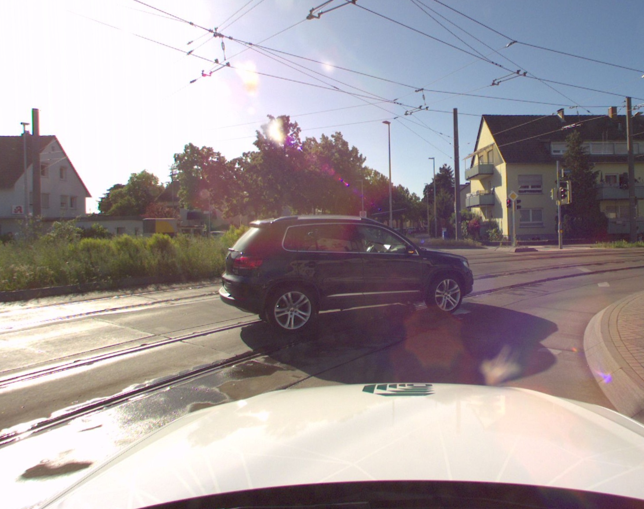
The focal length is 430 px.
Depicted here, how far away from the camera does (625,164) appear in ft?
105

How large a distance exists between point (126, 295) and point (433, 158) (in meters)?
38.0

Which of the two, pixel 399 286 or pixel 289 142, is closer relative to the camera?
pixel 399 286

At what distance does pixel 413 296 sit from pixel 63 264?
924cm

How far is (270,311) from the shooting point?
616 cm

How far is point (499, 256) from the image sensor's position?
668 inches

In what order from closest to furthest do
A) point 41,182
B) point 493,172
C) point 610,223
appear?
1. point 610,223
2. point 493,172
3. point 41,182

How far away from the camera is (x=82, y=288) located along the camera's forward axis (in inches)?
440

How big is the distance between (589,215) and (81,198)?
48302mm

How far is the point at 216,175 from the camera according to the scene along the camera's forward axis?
168 ft

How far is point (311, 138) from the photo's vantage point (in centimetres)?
6112

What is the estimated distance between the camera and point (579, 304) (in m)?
7.24

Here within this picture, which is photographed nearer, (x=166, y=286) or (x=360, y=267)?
(x=360, y=267)

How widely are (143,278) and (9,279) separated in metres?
2.73

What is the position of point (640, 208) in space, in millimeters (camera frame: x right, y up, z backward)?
(26933, 3717, -31983)

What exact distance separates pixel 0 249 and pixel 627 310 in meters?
16.2

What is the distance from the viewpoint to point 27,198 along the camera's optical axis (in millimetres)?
41459

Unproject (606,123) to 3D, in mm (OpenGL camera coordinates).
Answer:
(26813, 12033, -35620)

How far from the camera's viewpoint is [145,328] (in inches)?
281

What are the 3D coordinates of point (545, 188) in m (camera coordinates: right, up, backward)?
(18.65, 5.37, -32.64)

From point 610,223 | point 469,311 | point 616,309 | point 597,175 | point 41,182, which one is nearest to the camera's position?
point 616,309

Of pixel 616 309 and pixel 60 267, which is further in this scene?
pixel 60 267

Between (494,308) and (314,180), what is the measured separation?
41329 millimetres
